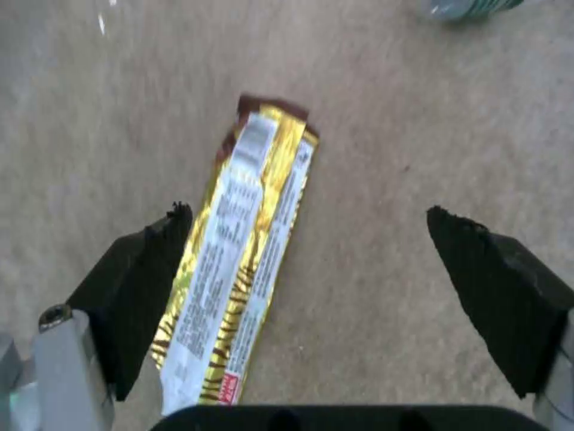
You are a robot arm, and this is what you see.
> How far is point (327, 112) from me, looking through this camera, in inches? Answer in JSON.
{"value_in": 10.2}
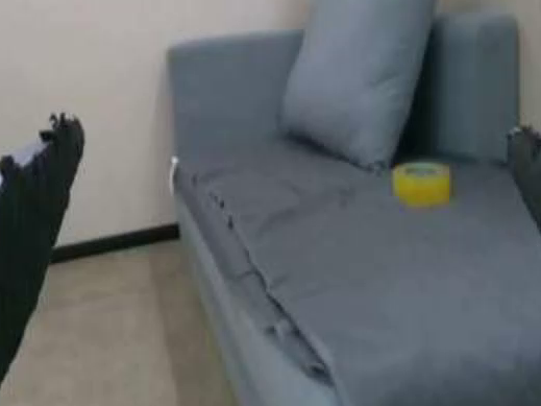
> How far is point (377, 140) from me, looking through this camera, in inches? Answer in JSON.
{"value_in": 50.9}
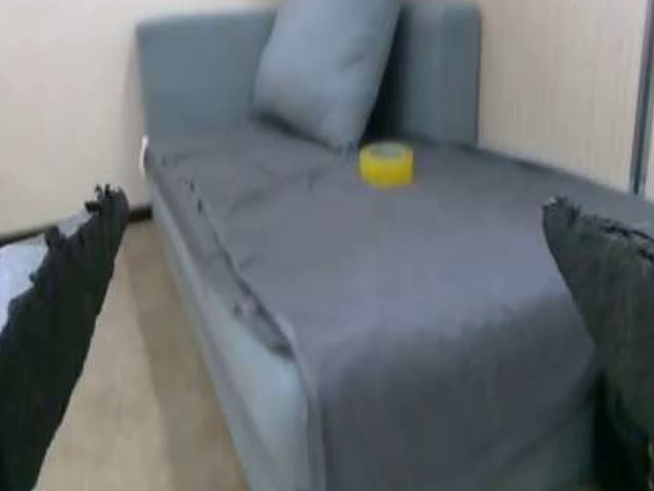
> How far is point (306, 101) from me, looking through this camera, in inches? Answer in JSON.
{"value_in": 54.2}
